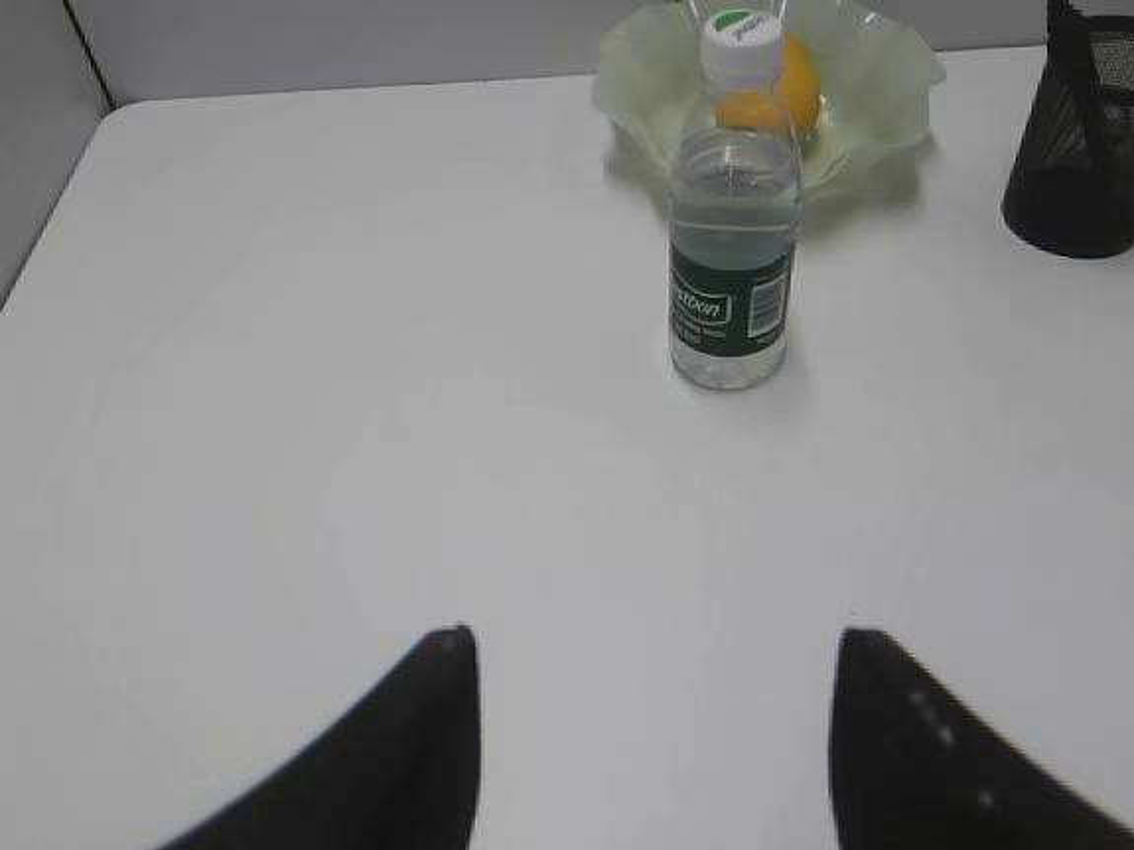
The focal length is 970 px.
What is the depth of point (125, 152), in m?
0.635
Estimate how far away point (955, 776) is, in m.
0.084
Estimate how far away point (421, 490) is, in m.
0.444
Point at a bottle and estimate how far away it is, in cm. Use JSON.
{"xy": [738, 162], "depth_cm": 40.0}
